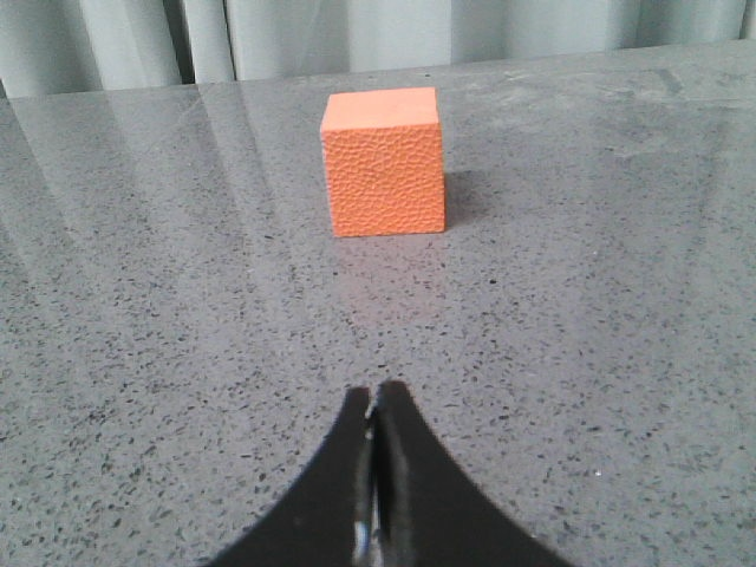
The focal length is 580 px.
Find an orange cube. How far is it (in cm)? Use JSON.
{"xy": [382, 135], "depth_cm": 28.1}
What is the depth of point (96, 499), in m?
0.182
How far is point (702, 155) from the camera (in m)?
0.366
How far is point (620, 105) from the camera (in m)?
0.459
